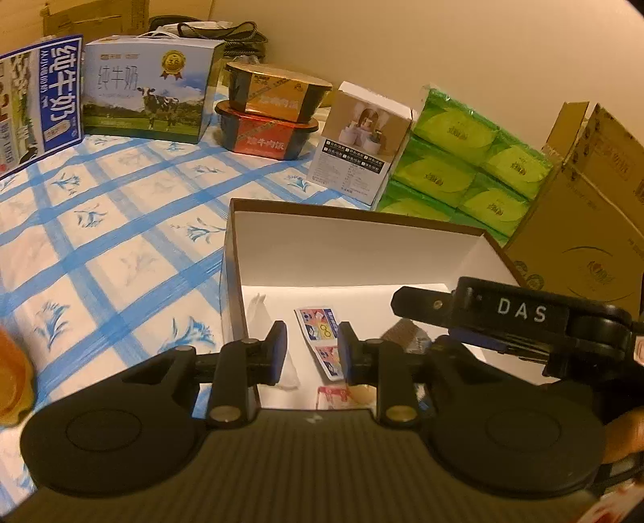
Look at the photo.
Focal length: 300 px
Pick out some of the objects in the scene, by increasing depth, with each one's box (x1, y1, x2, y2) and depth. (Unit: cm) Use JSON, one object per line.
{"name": "red white packet", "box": [316, 385, 359, 410], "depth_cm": 26.2}
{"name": "open white cardboard box", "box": [221, 199, 547, 409], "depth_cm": 30.6}
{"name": "green tissue pack", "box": [413, 89, 500, 165], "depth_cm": 40.0}
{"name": "green tissue pack", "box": [481, 130, 552, 200], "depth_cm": 40.2}
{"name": "green tissue pack", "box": [392, 136, 477, 208], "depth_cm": 44.7}
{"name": "green tissue pack", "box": [458, 173, 530, 237], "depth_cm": 45.1}
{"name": "white product box", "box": [308, 82, 412, 205], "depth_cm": 46.4}
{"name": "black instant noodle bowl", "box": [226, 62, 332, 124], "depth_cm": 46.7}
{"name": "green tissue pack", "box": [376, 180, 456, 222], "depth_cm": 48.5}
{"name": "black instant noodle bowl", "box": [215, 101, 318, 160], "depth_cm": 51.9}
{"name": "black bag", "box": [150, 15, 268, 60], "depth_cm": 95.8}

